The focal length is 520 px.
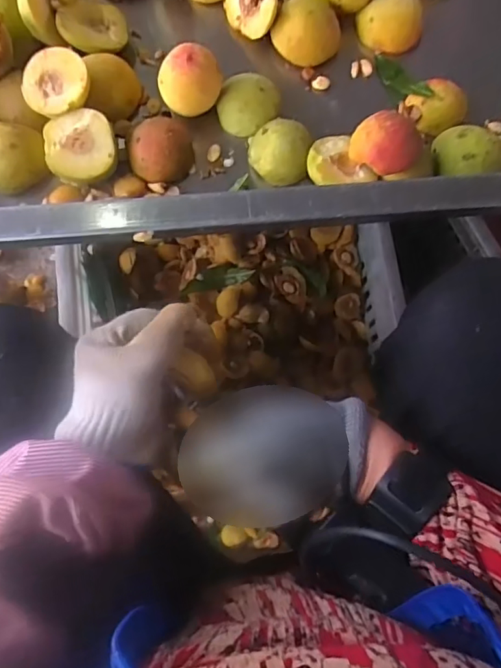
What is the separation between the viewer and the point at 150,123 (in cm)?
41.4

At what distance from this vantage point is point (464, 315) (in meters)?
0.34

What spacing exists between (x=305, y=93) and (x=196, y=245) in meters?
0.21

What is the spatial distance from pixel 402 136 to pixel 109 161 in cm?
22.4

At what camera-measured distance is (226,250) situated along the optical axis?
582 mm

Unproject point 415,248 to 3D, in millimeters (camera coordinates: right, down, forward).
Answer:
(217, -114, 681)

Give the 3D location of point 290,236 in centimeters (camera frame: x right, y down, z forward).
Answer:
(4.6, -11.4, 60.0)

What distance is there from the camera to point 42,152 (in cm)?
40.8

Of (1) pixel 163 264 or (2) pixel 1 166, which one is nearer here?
(2) pixel 1 166

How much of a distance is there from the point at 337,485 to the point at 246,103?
30.7cm

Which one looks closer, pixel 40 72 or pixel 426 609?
pixel 426 609

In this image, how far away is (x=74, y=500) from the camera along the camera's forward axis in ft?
0.90

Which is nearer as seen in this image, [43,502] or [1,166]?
[43,502]

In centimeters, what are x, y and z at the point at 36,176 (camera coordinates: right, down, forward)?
(-17.2, -12.7, 41.6)

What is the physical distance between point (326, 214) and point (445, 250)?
332 mm

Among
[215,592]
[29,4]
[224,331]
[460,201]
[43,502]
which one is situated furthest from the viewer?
[224,331]

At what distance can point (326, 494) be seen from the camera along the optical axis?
33.0cm

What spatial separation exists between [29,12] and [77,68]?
2.91 inches

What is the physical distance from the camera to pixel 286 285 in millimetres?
588

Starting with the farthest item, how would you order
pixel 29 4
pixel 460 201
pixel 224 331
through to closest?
pixel 224 331
pixel 29 4
pixel 460 201

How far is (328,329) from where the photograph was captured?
0.60m

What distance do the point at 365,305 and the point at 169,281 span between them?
9.00 inches

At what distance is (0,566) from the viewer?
0.889 feet
